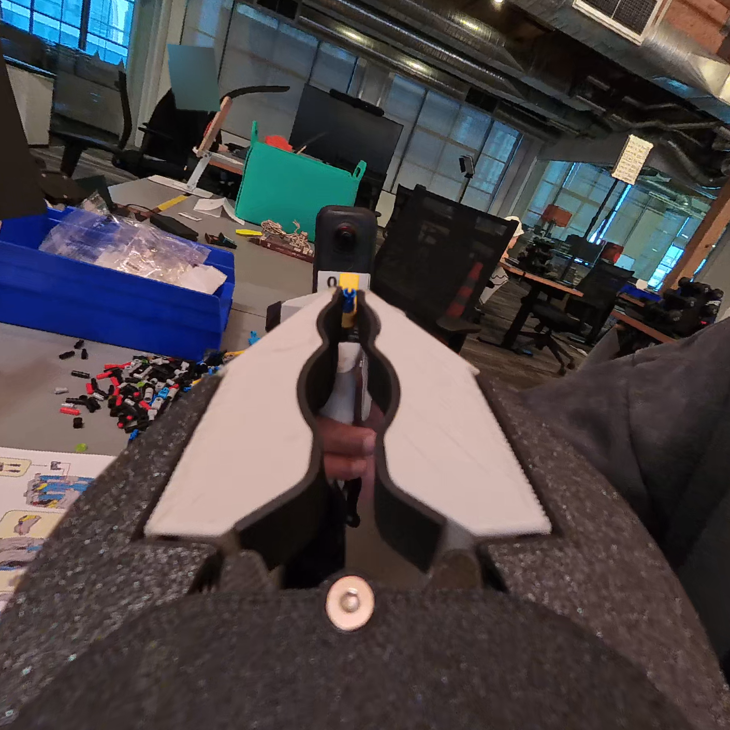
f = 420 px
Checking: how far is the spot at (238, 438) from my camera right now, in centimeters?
8.0 cm
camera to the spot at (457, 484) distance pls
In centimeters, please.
7.3 cm
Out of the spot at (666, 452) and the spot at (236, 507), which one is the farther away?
the spot at (666, 452)
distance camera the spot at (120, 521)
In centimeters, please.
6.6 cm
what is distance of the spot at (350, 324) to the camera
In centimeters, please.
13.9 cm
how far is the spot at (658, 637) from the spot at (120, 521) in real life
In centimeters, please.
7.6 cm
